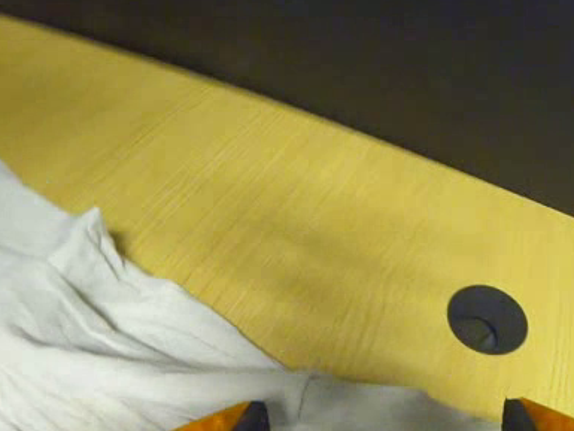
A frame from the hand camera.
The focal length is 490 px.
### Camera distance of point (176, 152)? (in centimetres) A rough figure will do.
37 cm

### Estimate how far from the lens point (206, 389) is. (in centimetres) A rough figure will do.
23 cm

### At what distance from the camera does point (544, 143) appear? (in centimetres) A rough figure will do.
31 cm

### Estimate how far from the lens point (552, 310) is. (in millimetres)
299 mm

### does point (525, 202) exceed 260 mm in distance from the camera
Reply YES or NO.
YES

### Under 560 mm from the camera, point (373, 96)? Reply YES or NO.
YES

